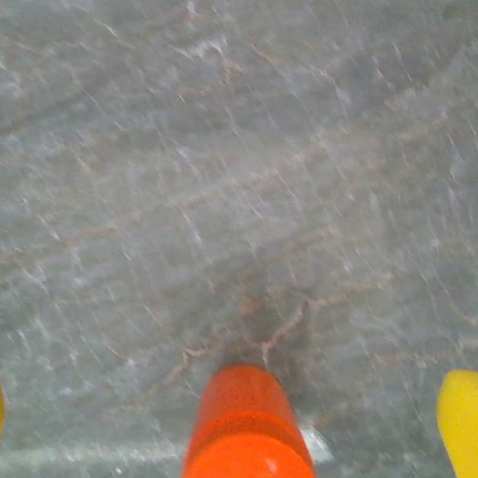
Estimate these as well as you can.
Input: What's the distance from my viewpoint to the orange bottle located at (x=248, y=444) in millimetres?
Output: Close to 151mm.
Input: sideways and vertical correction to aim the gripper at the orange bottle located at (x=248, y=444) in millimetres?
Output: It needs 10mm to the right and 61mm down.
